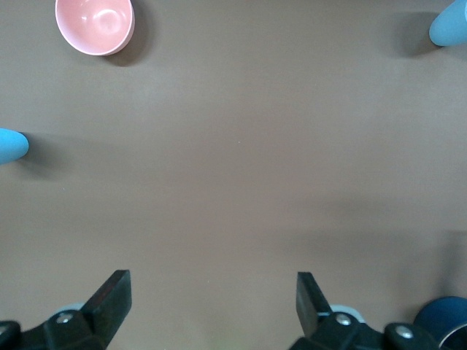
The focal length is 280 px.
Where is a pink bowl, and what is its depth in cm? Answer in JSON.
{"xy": [98, 27], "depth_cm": 52.7}
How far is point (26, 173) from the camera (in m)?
0.60
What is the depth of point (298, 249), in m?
0.60
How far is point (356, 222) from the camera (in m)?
0.59
